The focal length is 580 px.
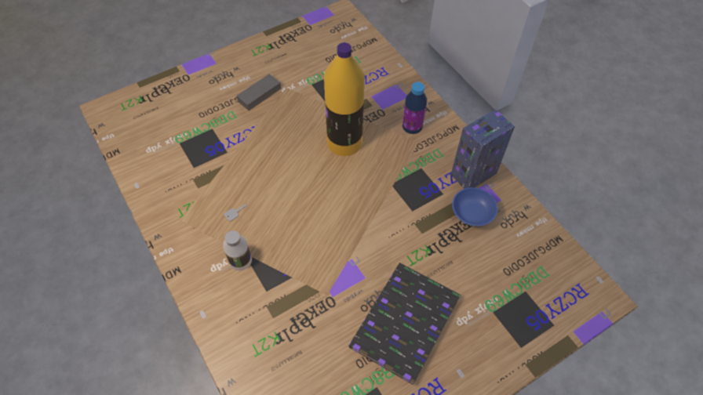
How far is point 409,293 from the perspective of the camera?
1.207 metres

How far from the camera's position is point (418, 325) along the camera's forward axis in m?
1.169

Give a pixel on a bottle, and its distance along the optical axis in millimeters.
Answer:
(414,109), 1377 millimeters

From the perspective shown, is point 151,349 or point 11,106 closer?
point 151,349

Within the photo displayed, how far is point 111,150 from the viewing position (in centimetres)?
142.1

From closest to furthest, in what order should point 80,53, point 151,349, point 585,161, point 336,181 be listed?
point 336,181, point 151,349, point 585,161, point 80,53

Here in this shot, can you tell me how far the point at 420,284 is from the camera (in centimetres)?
121.8

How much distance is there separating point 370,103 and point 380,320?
599 mm

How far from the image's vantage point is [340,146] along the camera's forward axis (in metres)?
1.385

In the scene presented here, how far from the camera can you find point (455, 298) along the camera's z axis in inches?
47.29

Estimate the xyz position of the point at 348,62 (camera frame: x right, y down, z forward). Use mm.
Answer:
(-6, -280, 1194)

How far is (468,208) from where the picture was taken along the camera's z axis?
1.333 metres

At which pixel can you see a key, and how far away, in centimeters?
[233,213], 132.2 centimeters

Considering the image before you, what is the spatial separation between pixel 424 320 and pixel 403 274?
10.9 centimetres

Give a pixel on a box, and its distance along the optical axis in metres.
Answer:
(259,92), 1.495 metres

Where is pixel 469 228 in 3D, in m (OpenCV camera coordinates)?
(0.268, 0.070, 1.310)

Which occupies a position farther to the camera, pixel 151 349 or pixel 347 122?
pixel 151 349

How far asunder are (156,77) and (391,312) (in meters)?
0.903

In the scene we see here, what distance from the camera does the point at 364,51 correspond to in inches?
63.56

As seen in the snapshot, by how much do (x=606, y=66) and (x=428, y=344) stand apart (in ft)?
6.321

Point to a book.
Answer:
(405, 323)
